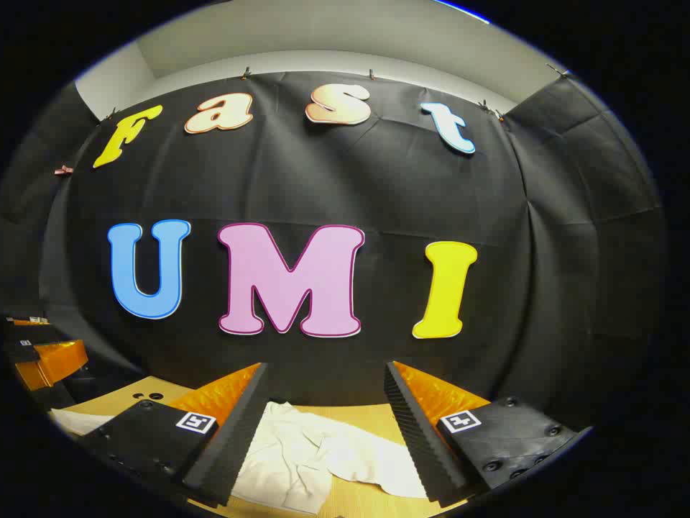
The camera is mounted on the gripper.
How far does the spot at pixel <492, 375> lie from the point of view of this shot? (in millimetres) 594 mm or so.
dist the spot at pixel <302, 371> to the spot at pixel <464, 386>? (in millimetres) The distance is about 567 mm.
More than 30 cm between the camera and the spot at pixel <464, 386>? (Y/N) Y
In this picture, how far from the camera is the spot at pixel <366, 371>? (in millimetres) I'd say 583 mm.
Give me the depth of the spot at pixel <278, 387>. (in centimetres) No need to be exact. 57 cm or so.
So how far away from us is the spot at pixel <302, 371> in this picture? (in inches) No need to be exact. 22 in.
